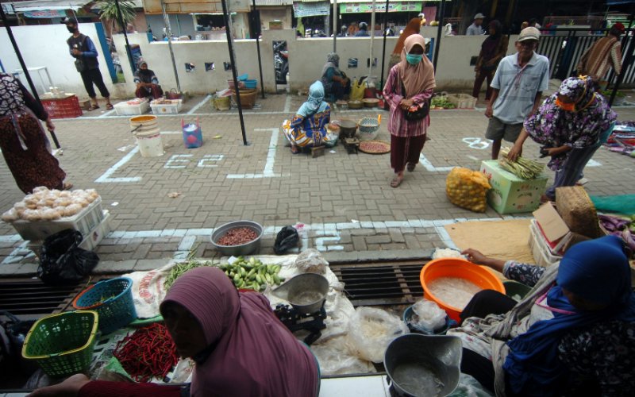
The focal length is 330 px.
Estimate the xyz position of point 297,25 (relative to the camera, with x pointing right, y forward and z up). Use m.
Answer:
(-1.42, 22.92, 12.09)

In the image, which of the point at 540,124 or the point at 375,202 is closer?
the point at 540,124

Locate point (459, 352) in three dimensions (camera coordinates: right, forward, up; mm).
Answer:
(936, 2150, -1009)

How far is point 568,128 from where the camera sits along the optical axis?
3.95 metres

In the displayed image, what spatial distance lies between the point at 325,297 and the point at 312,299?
8.7 inches

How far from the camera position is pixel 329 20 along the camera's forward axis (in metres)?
21.8

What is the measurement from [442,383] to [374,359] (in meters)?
0.60

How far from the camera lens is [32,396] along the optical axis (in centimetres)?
186

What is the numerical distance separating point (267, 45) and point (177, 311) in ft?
37.5

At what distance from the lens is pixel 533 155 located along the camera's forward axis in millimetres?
6668

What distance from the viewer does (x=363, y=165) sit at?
6500 millimetres

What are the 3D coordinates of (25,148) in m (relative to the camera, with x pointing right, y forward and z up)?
(-4.26, 4.79, 0.74)

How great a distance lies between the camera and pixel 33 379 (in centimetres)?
265

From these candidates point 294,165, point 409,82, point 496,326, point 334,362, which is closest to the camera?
point 496,326

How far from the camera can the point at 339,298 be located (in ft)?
10.9

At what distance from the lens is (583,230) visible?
3.10 meters

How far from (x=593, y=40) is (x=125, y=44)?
16.0m

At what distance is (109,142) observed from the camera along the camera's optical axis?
311 inches

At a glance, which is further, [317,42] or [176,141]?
[317,42]

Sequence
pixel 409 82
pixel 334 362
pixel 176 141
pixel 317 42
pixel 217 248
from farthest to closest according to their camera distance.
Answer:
pixel 317 42 > pixel 176 141 > pixel 409 82 > pixel 217 248 > pixel 334 362

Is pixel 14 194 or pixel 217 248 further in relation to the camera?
pixel 14 194

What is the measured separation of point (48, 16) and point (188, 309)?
84.0ft

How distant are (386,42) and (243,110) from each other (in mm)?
5221
